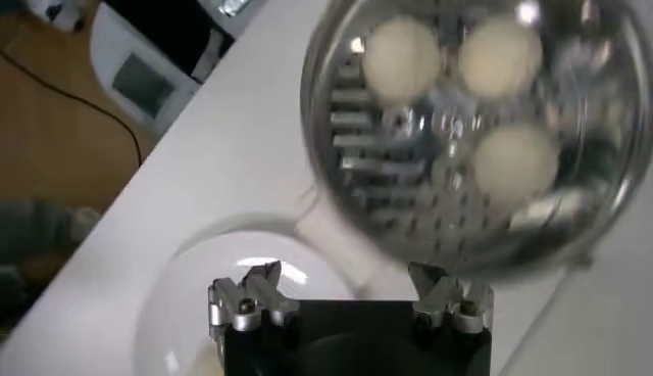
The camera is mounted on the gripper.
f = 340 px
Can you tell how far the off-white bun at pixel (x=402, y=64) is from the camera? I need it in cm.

30.5cm

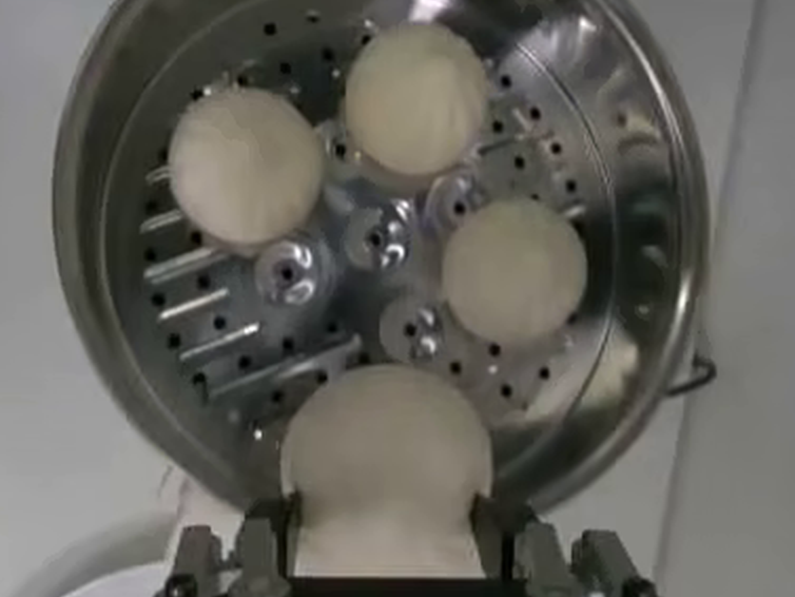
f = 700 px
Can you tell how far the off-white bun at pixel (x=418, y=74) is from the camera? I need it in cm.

34.3cm

